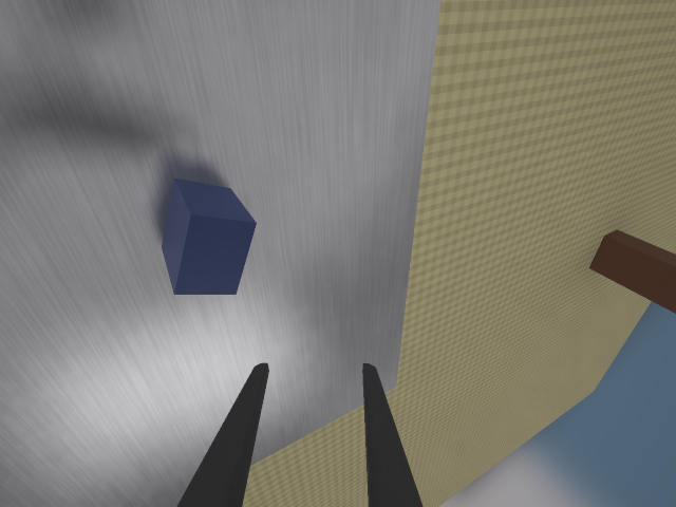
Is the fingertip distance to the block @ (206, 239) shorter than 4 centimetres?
no
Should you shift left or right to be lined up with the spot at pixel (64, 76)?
left
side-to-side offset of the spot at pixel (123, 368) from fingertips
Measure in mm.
131 left
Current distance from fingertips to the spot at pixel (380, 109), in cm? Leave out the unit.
17.3
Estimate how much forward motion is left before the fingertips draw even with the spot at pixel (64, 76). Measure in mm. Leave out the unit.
82
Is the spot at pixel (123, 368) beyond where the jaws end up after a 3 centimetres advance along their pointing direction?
yes
